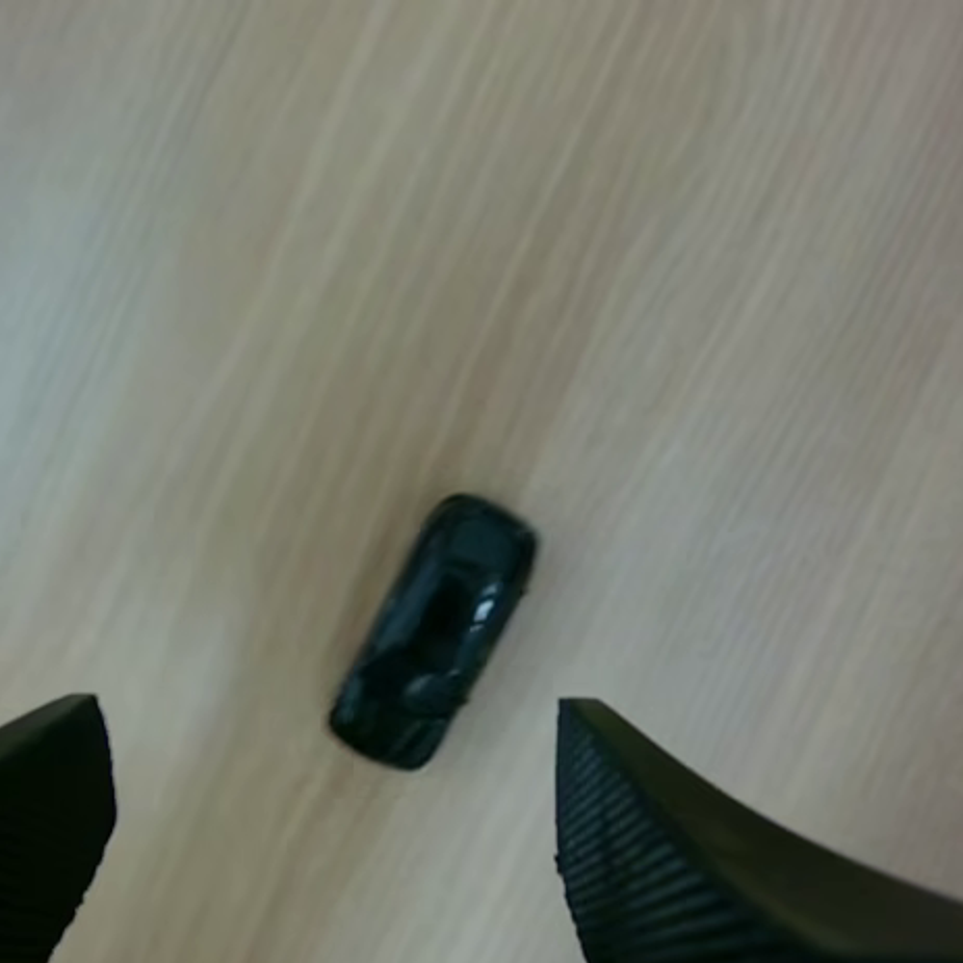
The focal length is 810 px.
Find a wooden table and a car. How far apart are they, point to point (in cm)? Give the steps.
Wooden table: pixel (753, 313), depth ~ 19.9 cm
Car: pixel (435, 631), depth ~ 18.3 cm
Offset across the image ~ 11.0 cm
Depth offset = 19.9 - 18.3 = 1.6 cm
Straight-line distance = sqrt(offset across the image**2 + depth offset**2) = sqrt(11.0**2 + 1.6**2) = 11.1 cm
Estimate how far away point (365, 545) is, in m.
0.200
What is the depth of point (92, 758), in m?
0.111
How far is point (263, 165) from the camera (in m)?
0.190
